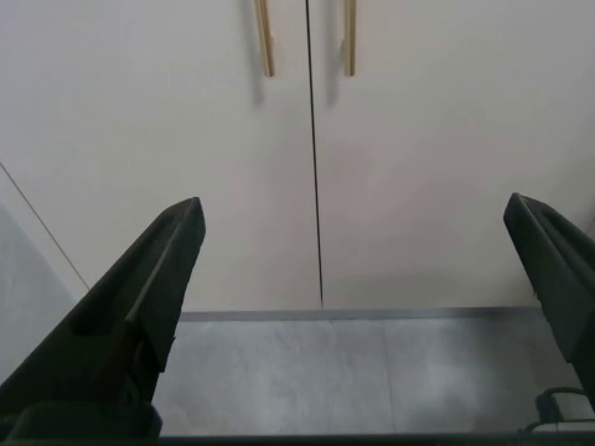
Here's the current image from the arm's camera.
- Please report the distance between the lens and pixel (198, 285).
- 73.0 centimeters
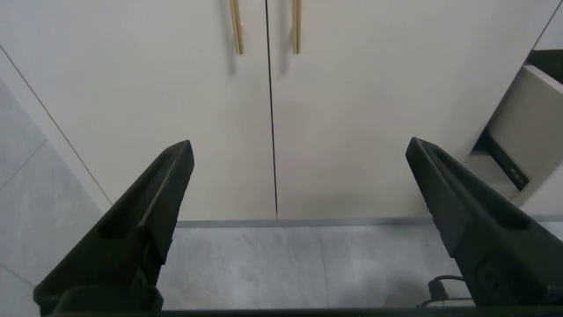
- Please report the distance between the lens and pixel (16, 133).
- 50.5 centimeters
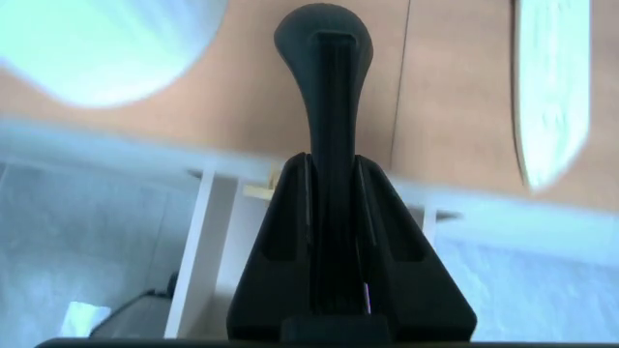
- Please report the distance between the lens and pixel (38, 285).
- 103.2 centimeters
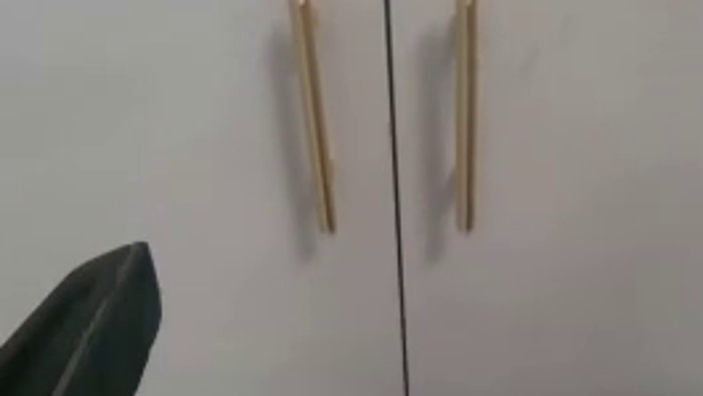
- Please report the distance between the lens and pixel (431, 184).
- 54.4 centimeters
